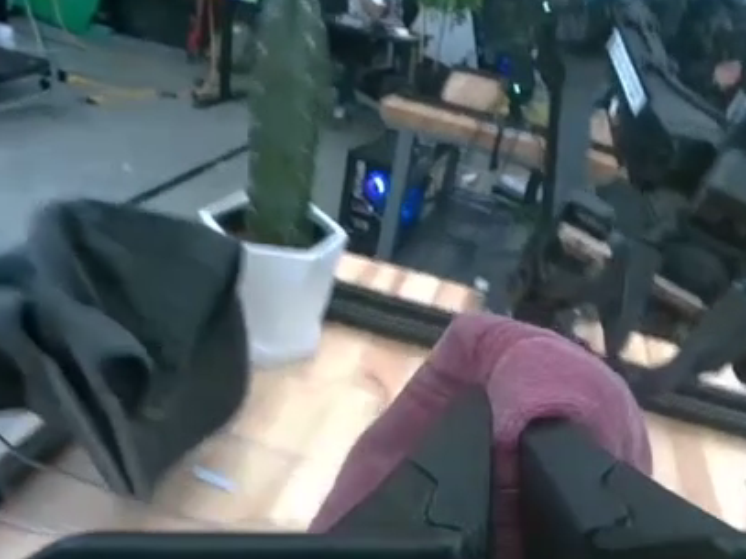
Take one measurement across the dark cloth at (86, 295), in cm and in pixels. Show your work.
Actual size: about 15.6 cm
Edges: (24, 408), (135, 209)
Size in the image = sqrt((135 - 24)^2 + (408 - 209)^2) = 228 px
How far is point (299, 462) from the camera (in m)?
0.529
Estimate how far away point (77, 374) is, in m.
0.347
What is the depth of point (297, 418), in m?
0.575
